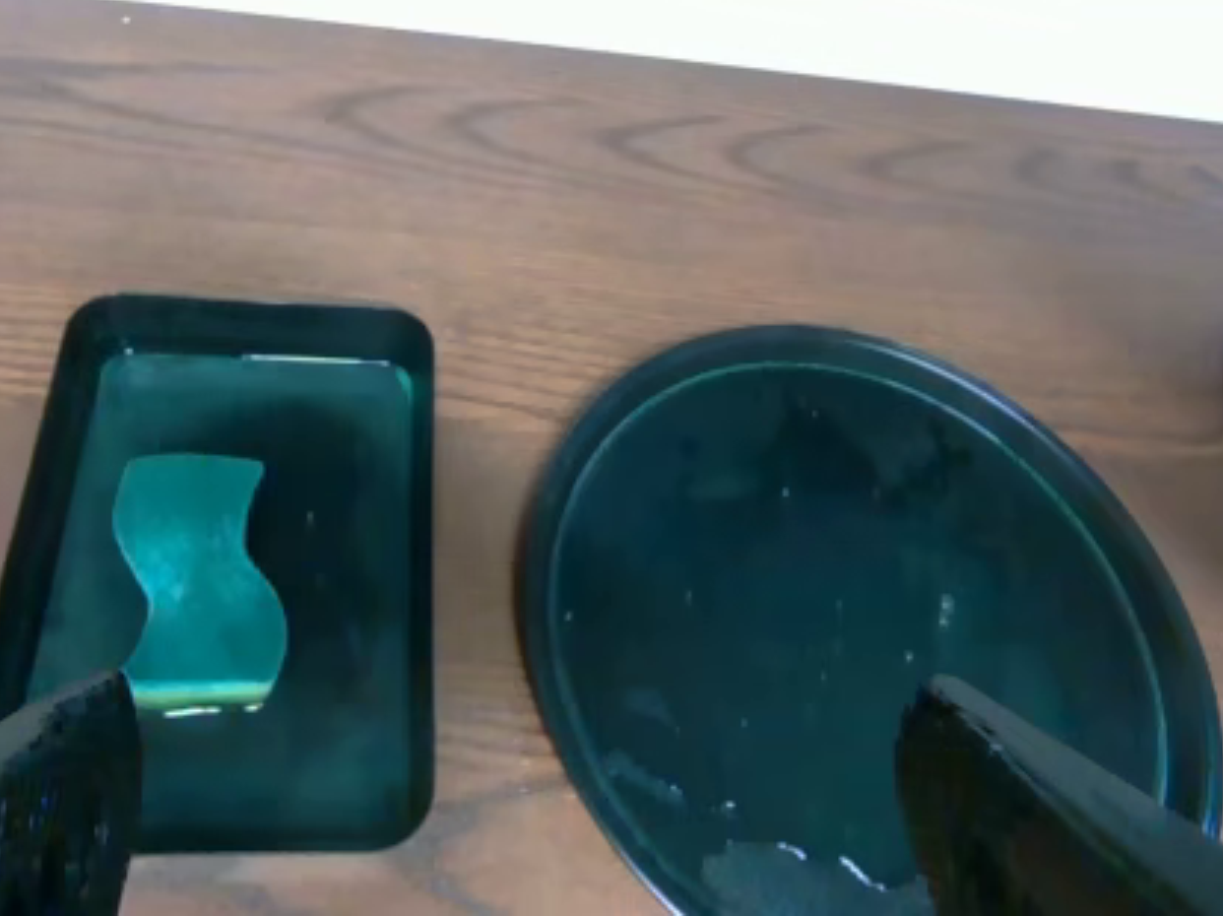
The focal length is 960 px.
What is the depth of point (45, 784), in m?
0.077
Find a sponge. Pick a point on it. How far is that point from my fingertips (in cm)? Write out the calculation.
Where the fingertips would meet: at (511, 724), depth ≈ 9.5 cm
Sponge: at (196, 580), depth ≈ 44.3 cm
Ahead = object depth - fingertip depth = 44.3 - 9.5 = 34.8 cm
Right of the fingertips ≈ -14.9 cm
Down from the fingertips ≈ 5.7 cm
Straight-line distance = sqrt(ahead^2 + right^2 + down^2) = sqrt(34.8^2 + (-14.9)^2 + 5.7^2) = 38.3 cm
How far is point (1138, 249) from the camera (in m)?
0.711
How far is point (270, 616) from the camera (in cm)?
44.3
